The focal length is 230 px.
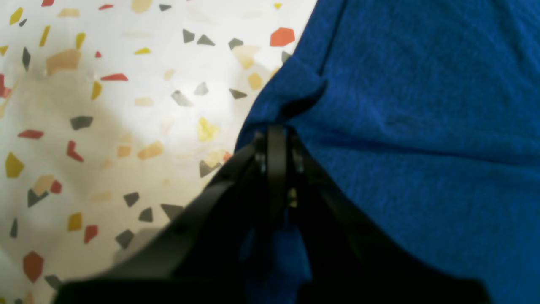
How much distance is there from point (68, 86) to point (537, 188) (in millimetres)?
270

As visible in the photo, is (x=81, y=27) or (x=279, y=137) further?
(x=81, y=27)

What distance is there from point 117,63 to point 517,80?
24.1 centimetres

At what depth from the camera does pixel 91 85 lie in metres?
0.13

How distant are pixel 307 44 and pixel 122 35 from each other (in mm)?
112

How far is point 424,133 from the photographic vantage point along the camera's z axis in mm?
130

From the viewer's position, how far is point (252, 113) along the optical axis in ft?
0.43

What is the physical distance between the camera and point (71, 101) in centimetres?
13.0

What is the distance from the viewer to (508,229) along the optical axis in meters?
0.12

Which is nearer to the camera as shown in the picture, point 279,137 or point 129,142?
point 279,137

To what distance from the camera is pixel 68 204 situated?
11.8cm

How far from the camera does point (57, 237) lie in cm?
11.6

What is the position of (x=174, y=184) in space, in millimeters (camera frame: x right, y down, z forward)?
(-52, 16, 120)

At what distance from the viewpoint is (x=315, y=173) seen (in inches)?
3.47

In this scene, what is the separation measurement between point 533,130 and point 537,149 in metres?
0.01

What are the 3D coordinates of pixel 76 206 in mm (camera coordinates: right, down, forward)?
(-103, 27, 118)

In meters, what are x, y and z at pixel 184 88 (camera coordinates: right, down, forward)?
(-0.051, -0.038, 0.131)

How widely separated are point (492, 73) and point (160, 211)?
0.689 feet

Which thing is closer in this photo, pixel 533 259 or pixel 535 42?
pixel 533 259

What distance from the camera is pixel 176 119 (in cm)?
12.7

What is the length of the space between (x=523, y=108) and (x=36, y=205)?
27.9 centimetres
